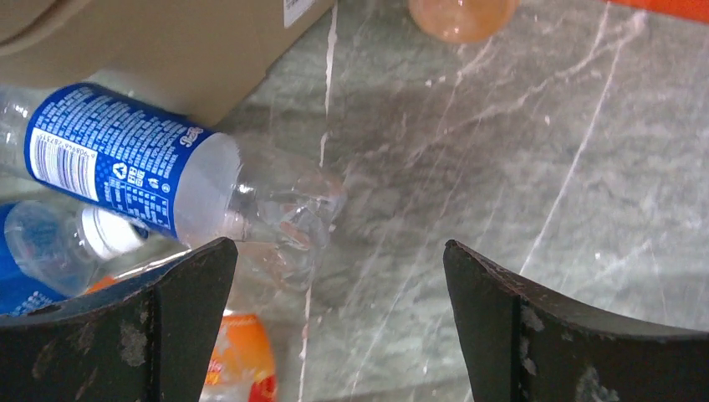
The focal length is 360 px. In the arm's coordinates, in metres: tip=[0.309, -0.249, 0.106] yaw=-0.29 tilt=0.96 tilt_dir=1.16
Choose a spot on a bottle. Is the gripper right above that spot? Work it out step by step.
Bottle: at (207, 186)
Where the gripper would land: (320, 237)
Gap right in the picture: about -0.058 m
Gap up in the picture: about 0.026 m
Picture right, in the arm's axes = (cos(yaw), sin(yaw)) = (cos(-0.29), sin(-0.29)) = (0.958, -0.286)
Picture up, in the arm's axes = (-sin(yaw), cos(yaw)) = (0.286, 0.958)
Move = gap right * picture right + gap up * picture up = -0.058 * (0.958, -0.286) + 0.026 * (0.286, 0.958) = (-0.048, 0.041) m
Goal = tip + move = (0.309, -0.249) + (-0.048, 0.041) = (0.261, -0.208) m
Distance to move = sqrt((-0.048)^2 + 0.041^2) = 0.063 m
Lined up (within 0.02 m)? 0.063 >= 0.02, so no
